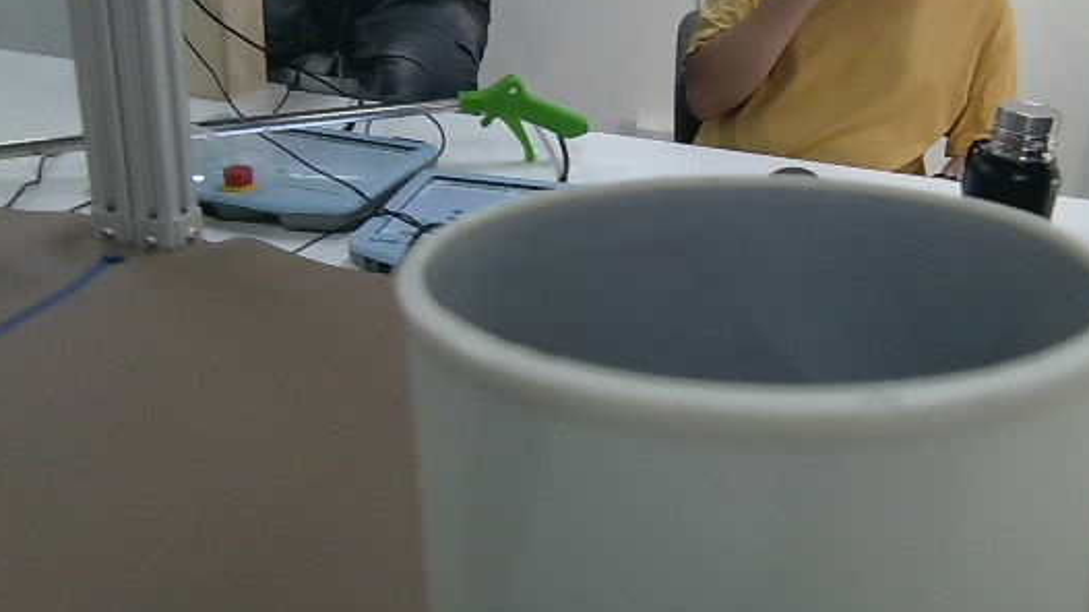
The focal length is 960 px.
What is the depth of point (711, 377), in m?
0.131
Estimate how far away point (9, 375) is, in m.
0.519
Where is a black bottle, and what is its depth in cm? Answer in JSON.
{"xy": [1009, 166], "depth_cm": 73.3}
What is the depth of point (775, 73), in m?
1.525
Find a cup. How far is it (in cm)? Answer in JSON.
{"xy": [765, 439], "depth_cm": 6.8}
